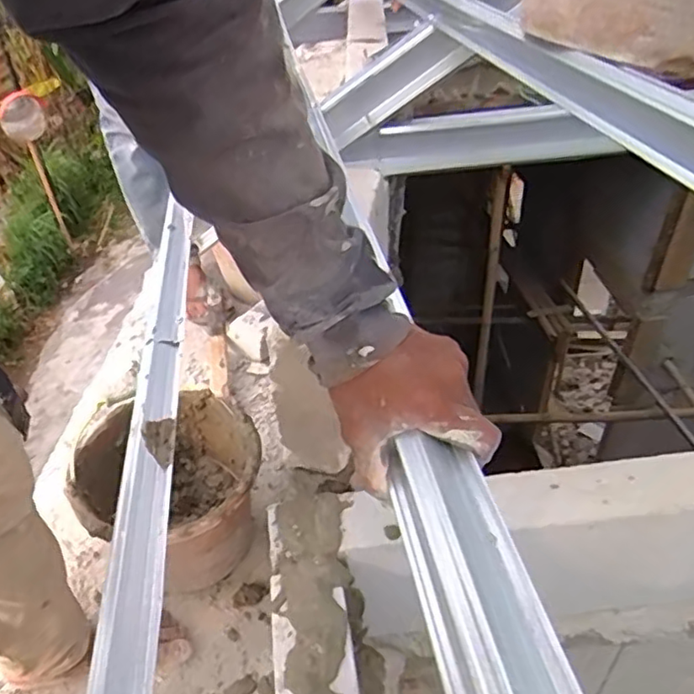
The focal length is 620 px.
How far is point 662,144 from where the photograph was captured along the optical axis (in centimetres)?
42.5

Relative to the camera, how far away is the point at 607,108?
495 mm

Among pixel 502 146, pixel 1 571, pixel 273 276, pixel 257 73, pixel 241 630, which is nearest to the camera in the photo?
pixel 257 73

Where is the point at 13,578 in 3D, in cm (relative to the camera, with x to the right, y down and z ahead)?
(-35.7, 24.8, 62.6)

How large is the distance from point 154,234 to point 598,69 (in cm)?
104.8

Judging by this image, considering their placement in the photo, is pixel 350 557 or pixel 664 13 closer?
pixel 664 13

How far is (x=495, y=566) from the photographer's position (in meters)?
0.302

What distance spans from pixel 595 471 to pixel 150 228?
102.9 cm

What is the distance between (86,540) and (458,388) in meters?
0.785

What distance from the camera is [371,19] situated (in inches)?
50.85

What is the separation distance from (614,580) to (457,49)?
2.218 ft

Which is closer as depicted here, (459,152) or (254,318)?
(459,152)

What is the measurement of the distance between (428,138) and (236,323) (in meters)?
0.524

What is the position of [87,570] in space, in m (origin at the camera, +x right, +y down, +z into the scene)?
(-0.389, 0.335, 0.883)

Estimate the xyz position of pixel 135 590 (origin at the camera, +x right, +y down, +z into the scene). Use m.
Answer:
(-0.151, 0.173, 0.423)

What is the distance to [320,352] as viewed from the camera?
1.255ft

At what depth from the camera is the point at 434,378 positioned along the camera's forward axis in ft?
1.191

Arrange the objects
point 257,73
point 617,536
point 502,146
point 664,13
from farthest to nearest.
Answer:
point 502,146 > point 617,536 > point 664,13 > point 257,73

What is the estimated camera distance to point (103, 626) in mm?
400

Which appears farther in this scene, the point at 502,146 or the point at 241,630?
the point at 502,146

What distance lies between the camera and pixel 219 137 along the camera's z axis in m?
0.306

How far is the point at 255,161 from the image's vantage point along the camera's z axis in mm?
326

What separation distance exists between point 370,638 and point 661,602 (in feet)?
1.169
